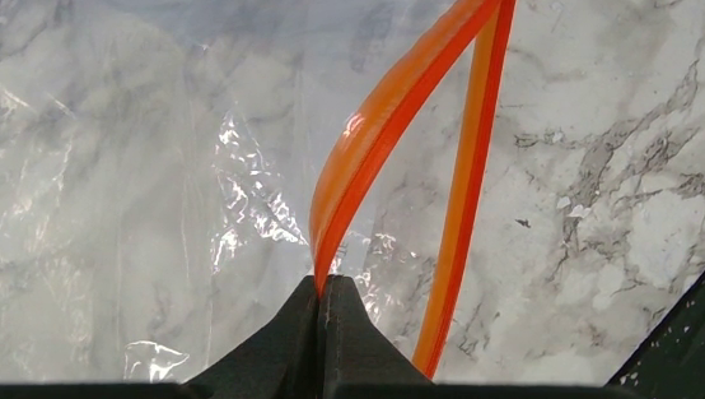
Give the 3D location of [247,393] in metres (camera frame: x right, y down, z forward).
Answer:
(-0.014, 0.026, 0.073)

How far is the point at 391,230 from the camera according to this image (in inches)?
12.20

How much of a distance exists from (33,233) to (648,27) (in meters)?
0.376

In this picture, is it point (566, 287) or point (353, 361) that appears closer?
point (353, 361)

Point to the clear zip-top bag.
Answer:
[99, 161]

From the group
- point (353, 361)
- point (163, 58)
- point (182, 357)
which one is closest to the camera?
point (353, 361)

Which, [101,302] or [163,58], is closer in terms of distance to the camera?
[101,302]

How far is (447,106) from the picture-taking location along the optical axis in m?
0.321

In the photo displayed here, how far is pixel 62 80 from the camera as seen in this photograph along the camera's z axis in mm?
322

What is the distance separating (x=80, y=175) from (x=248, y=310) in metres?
0.124

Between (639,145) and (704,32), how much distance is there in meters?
0.082

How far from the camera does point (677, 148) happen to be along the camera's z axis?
0.317 m

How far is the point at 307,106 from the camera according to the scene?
0.320 m

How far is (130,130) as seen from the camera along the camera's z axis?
31.8 centimetres

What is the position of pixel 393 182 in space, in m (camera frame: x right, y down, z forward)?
(0.023, -0.009, 0.314)

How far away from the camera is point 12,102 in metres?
0.320

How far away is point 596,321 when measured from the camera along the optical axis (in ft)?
0.992

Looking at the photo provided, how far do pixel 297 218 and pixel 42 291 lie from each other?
0.484ft
